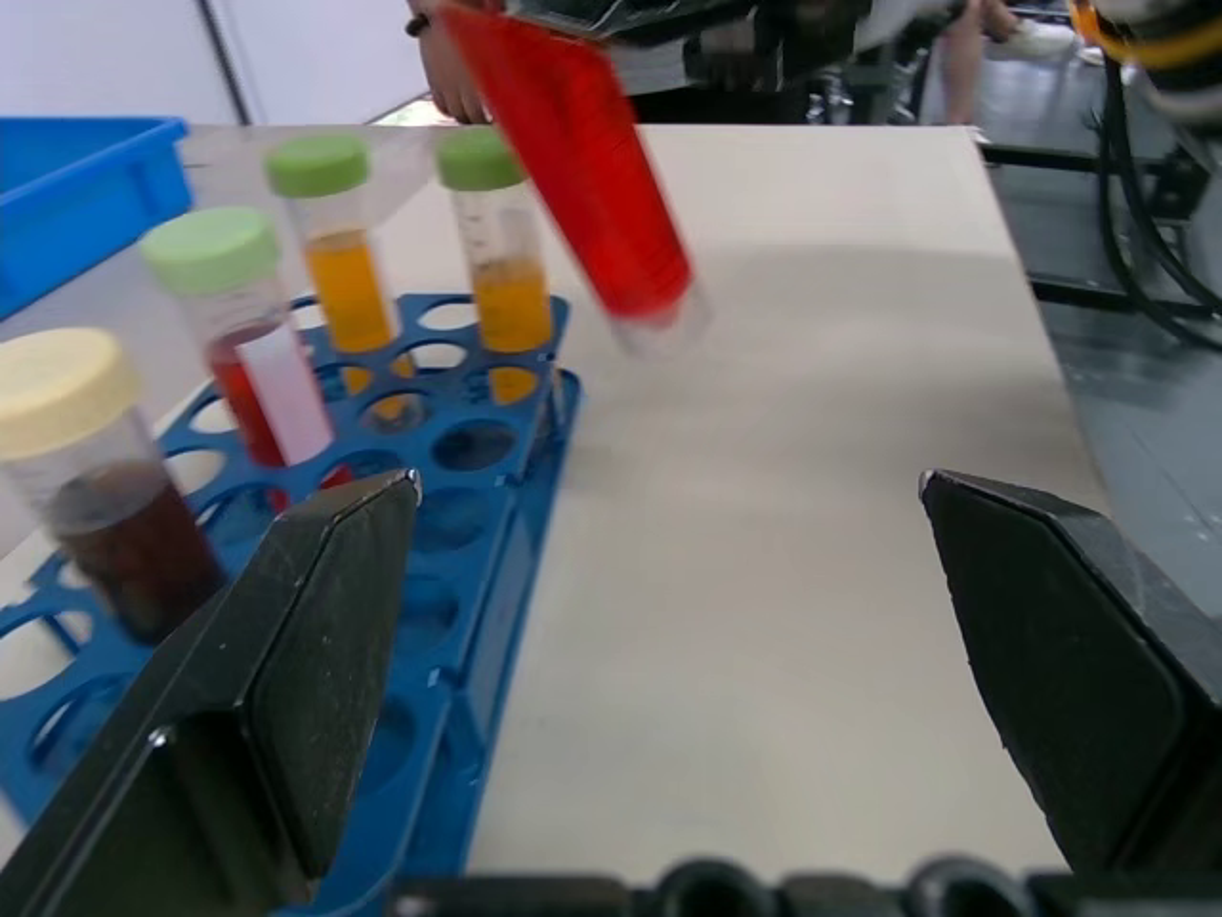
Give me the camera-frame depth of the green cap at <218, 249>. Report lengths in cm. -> About 19.9 centimetres.
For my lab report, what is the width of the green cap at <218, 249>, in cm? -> About 3.3 centimetres.
